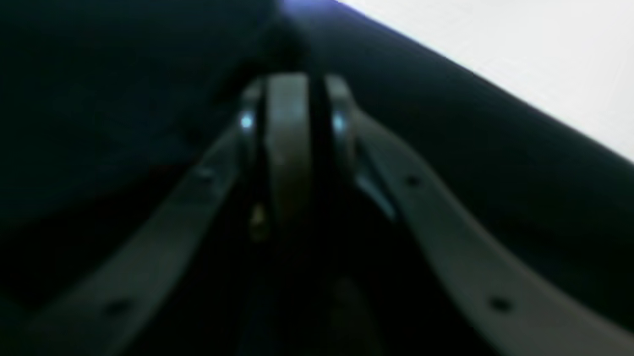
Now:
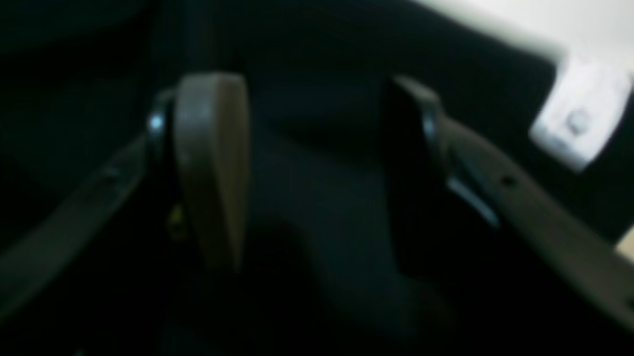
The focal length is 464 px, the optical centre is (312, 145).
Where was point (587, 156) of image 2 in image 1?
out of view
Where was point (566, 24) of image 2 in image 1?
out of view
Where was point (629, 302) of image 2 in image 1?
on the gripper
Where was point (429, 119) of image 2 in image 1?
on the gripper
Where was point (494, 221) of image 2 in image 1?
on the gripper
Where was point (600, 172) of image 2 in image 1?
out of view
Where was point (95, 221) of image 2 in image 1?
on the gripper
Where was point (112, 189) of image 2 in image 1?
on the gripper
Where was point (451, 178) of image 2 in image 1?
on the gripper
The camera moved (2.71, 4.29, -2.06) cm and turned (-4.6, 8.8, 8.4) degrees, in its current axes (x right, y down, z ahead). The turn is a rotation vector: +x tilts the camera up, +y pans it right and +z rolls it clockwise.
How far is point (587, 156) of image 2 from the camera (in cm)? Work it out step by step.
In image 1: out of view, so can't triangulate
Depth by eye ≈ 19.1 cm
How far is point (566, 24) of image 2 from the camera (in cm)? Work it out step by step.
In image 1: out of view, so can't triangulate
Depth by eye ≈ 23.2 cm
